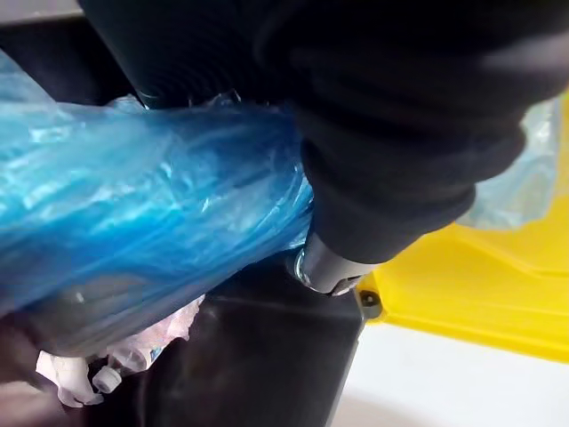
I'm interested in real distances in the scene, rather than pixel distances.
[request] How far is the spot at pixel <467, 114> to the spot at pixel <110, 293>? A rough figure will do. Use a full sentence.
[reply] As the crow flies, the spot at pixel <467, 114> to the spot at pixel <110, 293> is 11 centimeters.
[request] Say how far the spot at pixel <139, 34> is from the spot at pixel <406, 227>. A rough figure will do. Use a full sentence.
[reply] The distance separating the spot at pixel <139, 34> and the spot at pixel <406, 227> is roughly 8 centimeters.
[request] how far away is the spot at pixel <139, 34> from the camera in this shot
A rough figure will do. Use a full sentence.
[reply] The camera sees the spot at pixel <139, 34> at a depth of 6 centimeters.
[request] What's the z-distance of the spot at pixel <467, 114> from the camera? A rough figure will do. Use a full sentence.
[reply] The z-distance from the camera to the spot at pixel <467, 114> is 5 centimeters.
